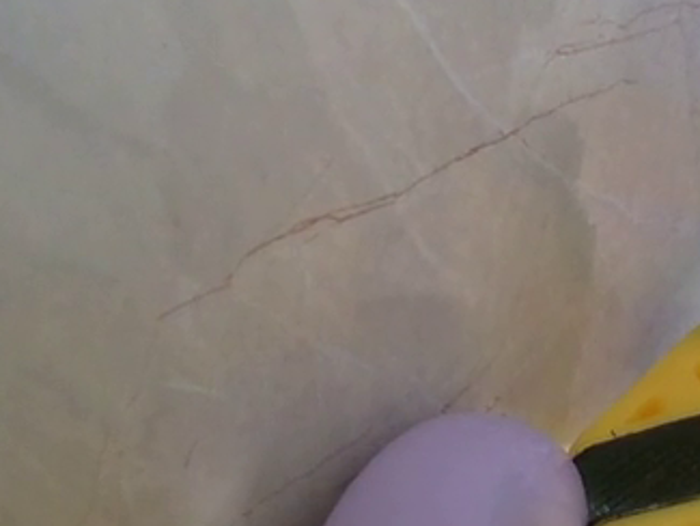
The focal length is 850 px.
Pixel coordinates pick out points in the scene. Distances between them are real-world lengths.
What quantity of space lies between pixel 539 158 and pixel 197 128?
49 millimetres

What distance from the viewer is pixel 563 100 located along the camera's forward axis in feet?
0.336

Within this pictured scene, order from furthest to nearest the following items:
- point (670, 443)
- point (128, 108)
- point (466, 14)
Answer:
point (670, 443)
point (466, 14)
point (128, 108)

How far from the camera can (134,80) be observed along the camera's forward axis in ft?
0.209

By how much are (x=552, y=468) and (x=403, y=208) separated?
0.035 meters

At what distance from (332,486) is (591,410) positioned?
5.8 cm

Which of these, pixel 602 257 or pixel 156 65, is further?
pixel 602 257

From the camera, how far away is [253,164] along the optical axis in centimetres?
7.3

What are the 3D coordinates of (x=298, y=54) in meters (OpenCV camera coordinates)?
(-0.004, -0.017, 0.073)

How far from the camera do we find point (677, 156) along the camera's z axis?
0.129m

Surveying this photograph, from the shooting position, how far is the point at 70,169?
0.204 feet

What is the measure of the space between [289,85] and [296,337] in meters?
0.024

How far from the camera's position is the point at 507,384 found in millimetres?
113

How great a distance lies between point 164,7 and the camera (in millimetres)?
64

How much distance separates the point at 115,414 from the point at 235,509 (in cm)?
1.9

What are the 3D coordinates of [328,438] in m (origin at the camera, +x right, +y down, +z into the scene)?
(-0.002, 0.019, 0.090)

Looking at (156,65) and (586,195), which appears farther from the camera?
(586,195)

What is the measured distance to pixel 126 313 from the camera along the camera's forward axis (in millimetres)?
69

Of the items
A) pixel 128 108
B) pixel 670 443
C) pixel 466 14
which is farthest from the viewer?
pixel 670 443

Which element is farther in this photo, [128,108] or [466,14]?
[466,14]

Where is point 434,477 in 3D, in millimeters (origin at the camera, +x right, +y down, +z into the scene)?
(8, 22, 83)

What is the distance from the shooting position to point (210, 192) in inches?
2.80
